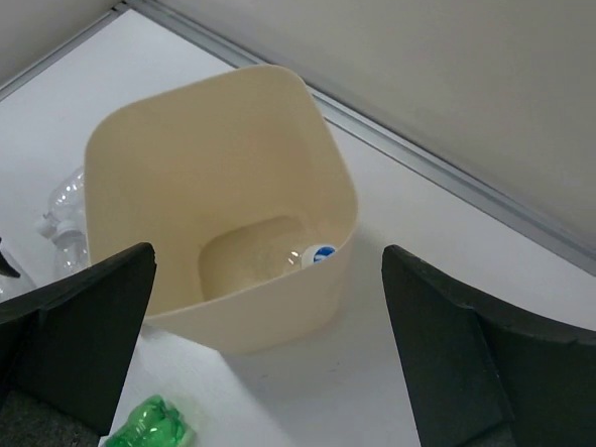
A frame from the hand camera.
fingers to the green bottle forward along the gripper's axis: 0.7cm
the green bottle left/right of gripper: left
